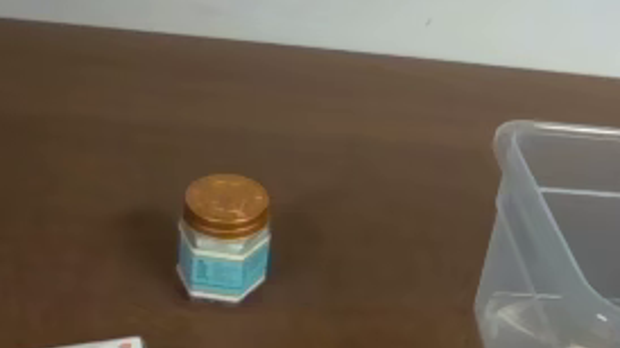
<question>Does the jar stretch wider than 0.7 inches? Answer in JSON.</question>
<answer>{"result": true}</answer>
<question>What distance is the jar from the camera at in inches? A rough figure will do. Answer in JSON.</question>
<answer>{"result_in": 13}</answer>
